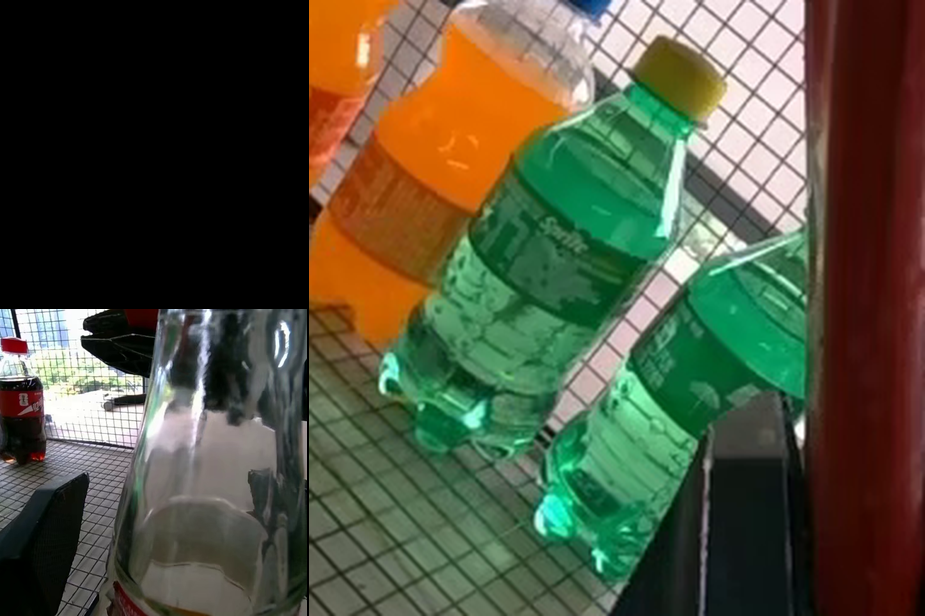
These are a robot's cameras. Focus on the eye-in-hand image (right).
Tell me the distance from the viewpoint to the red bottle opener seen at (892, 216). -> about 5.7 centimetres
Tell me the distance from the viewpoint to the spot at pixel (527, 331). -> about 32.6 centimetres
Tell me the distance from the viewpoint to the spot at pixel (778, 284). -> about 31.1 centimetres
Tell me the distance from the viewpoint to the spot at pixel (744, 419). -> about 8.2 centimetres
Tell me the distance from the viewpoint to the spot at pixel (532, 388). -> about 33.8 centimetres
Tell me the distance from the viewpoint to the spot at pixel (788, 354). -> about 30.5 centimetres
